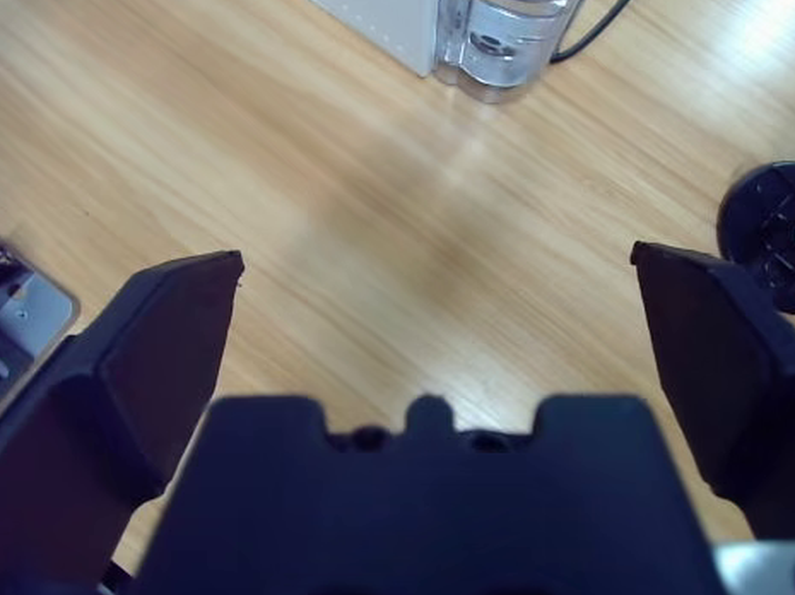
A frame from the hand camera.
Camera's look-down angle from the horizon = 84 deg
